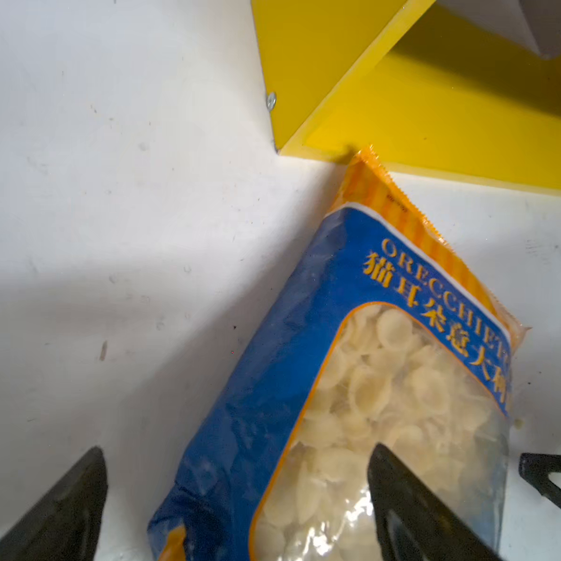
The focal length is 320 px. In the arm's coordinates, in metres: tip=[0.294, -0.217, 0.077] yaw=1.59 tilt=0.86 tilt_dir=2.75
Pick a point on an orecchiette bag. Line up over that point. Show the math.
Orecchiette bag: pixel (378, 353)
Going straight down, the gripper lands at: (174, 433)
Error right in the image ≈ 0.083 m
Error up in the image ≈ 0.033 m
Image right, in the arm's axes = (cos(yaw), sin(yaw)) = (cos(1.59), sin(1.59)) = (-0.019, 1.000)
Image up, in the arm's axes = (-sin(yaw), cos(yaw)) = (-1.000, -0.019)
Move = error right × image right + error up × image up = 0.083 × (-0.019, 1.000) + 0.033 × (-1.000, -0.019) = (-0.035, 0.082) m
Goal = tip + move = (0.294, -0.217) + (-0.035, 0.082) = (0.259, -0.135) m
Distance to move = √((-0.035)² + 0.082²) = 0.089 m
Lined up to begin with (within 0.02 m)? 0.089 ≥ 0.02, so no
